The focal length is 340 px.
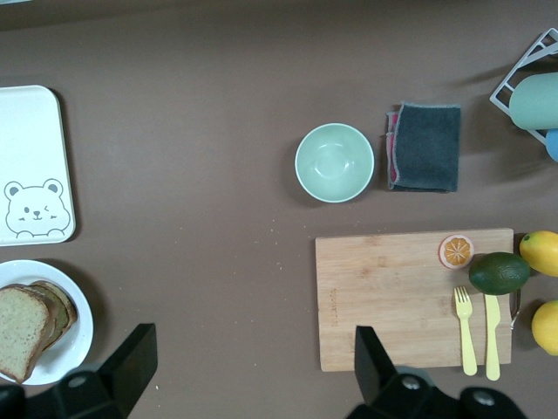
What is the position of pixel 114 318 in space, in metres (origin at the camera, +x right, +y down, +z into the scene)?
(-0.303, 0.195, 0.610)

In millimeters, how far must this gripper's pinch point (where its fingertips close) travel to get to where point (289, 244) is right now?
421

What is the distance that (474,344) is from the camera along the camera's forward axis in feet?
1.892

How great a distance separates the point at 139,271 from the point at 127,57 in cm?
36.8

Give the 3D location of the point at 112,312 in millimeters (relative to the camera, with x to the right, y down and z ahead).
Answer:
(-308, 185, 609)

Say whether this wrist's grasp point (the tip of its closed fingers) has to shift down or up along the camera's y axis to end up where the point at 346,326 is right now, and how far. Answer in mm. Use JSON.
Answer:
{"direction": "down", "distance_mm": 139}

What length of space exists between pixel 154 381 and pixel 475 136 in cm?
71.2

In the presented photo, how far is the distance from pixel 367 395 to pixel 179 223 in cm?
51.0

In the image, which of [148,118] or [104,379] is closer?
[104,379]

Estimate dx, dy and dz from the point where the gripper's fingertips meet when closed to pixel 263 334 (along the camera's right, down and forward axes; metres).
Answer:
(-0.020, 0.161, 0.438)

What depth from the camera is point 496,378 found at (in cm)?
57.6

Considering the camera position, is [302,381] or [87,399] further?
[302,381]

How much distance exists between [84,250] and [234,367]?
34.1 centimetres

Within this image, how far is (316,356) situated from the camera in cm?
60.3

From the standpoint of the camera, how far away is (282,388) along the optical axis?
611 millimetres

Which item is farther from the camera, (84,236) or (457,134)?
(84,236)

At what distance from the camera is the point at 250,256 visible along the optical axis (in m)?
0.589

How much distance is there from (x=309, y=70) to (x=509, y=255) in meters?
0.430

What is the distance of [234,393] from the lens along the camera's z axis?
0.616 m

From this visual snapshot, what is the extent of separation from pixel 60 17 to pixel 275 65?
0.367 meters

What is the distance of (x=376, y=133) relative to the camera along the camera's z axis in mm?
561

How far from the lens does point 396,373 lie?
115mm

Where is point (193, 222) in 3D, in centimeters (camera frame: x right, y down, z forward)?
(-15.1, 1.9, 58.6)

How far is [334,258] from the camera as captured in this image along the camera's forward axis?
0.571m

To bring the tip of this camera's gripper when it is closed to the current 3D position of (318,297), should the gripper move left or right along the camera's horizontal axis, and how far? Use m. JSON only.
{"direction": "right", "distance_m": 0.075}
